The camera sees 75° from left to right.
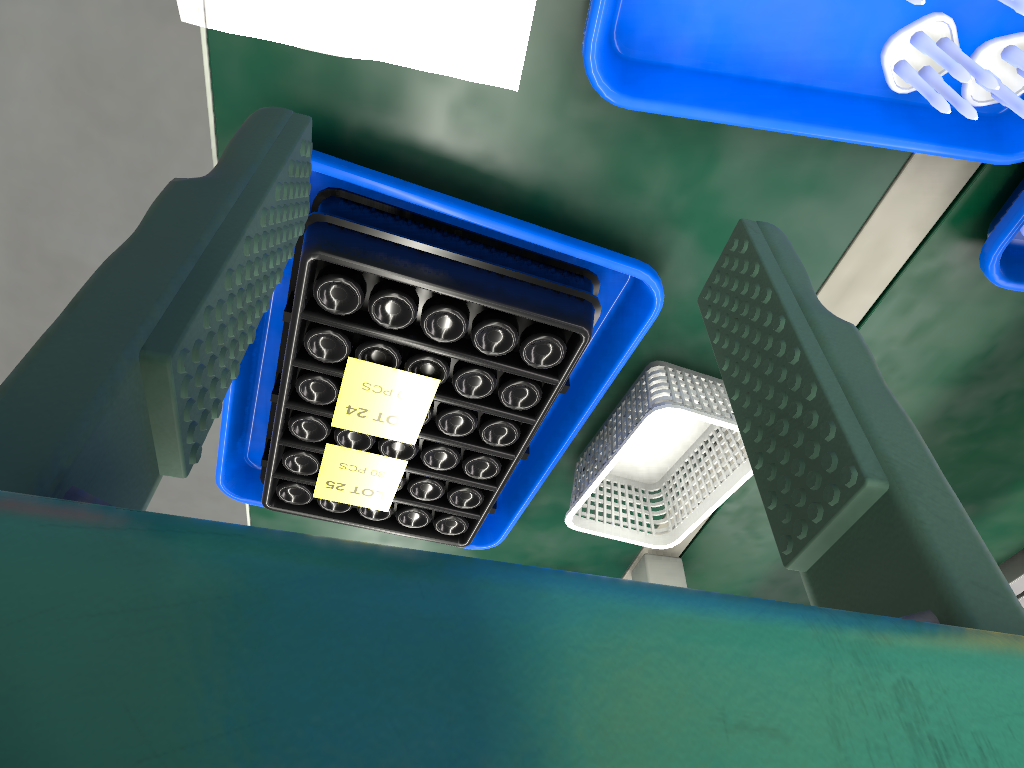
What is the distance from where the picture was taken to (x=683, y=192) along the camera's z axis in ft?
1.320

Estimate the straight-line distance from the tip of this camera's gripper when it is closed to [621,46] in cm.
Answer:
24.8

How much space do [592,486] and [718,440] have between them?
0.111 metres

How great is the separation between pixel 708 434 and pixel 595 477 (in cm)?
10.9

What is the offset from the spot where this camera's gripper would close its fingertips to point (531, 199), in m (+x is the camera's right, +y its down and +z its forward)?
(0.009, -0.075, 0.265)

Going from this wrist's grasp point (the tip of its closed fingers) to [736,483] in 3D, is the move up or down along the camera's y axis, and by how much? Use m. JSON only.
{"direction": "down", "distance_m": 0.112}

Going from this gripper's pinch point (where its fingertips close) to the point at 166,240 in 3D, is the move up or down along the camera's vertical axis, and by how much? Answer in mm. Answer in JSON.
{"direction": "down", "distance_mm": 18}

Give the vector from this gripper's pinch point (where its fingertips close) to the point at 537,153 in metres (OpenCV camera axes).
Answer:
(0.012, -0.096, 0.244)

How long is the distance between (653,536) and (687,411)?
0.167 metres

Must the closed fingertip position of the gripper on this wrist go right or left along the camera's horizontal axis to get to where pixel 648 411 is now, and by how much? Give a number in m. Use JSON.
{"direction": "right", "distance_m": 0.092}

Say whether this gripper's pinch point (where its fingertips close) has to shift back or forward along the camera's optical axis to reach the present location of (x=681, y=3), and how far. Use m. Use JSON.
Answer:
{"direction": "forward", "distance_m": 0.186}

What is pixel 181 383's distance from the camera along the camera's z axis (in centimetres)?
7.9

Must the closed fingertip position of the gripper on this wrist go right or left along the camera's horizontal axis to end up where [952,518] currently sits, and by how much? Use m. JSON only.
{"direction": "right", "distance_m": 0.053}

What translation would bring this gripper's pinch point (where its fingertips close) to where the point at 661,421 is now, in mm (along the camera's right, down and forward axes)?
(119, 67, 403)

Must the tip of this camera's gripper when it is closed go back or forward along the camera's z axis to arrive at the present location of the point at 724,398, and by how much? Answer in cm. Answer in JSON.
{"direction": "forward", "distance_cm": 34.7}

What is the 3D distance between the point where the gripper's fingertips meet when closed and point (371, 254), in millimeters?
254

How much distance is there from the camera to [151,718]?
0.124 ft

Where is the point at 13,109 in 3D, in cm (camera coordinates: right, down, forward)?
(-83.7, -46.1, 112.9)

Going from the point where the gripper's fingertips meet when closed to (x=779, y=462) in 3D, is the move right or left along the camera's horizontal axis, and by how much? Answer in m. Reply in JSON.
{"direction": "right", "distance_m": 0.040}

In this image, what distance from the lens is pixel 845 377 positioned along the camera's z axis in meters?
0.103
